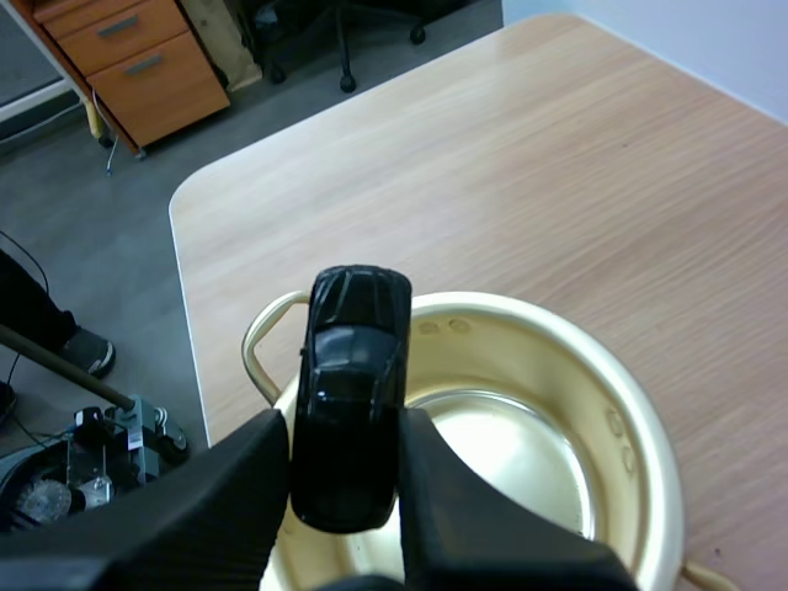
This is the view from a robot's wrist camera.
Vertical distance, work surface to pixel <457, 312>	6.8cm.
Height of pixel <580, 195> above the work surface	0.0cm.
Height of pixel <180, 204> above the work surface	0.0cm.
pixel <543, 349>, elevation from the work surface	5.9cm.
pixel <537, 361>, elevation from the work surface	4.9cm.
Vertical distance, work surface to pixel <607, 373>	6.9cm.
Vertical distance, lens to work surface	25.8cm.
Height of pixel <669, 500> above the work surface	6.9cm.
